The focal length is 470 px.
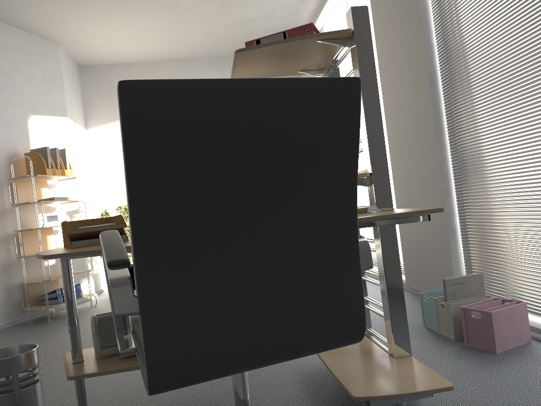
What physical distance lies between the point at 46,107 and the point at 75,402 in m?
3.88

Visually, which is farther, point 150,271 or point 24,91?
point 24,91

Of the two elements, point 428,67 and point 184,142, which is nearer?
point 184,142

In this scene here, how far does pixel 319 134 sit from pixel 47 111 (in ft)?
16.4

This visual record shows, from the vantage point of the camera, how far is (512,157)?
2.44 meters

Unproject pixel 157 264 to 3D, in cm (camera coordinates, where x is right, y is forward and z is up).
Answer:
(-21, 89, -12)

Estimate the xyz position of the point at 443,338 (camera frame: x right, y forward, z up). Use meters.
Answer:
(0.92, 2.49, -0.72)

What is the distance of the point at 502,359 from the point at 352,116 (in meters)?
1.65

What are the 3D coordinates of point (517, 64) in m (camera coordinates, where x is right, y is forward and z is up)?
(1.22, 2.32, 0.68)

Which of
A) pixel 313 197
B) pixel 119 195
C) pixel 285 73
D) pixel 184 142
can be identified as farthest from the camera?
pixel 119 195

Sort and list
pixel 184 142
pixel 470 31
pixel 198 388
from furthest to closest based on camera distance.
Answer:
pixel 470 31 > pixel 198 388 > pixel 184 142

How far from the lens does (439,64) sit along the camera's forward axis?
3.04m

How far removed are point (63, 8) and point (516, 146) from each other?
4.27m

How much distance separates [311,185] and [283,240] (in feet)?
0.43

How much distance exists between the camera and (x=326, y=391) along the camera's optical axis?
6.48 feet

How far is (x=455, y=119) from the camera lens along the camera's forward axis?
9.69 feet

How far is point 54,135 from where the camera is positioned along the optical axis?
206 inches

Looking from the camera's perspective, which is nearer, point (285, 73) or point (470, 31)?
point (285, 73)

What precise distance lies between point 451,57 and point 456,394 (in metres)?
2.01

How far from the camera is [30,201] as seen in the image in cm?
473

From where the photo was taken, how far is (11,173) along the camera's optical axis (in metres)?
4.62

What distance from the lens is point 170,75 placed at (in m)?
6.41

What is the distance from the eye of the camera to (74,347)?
185 cm
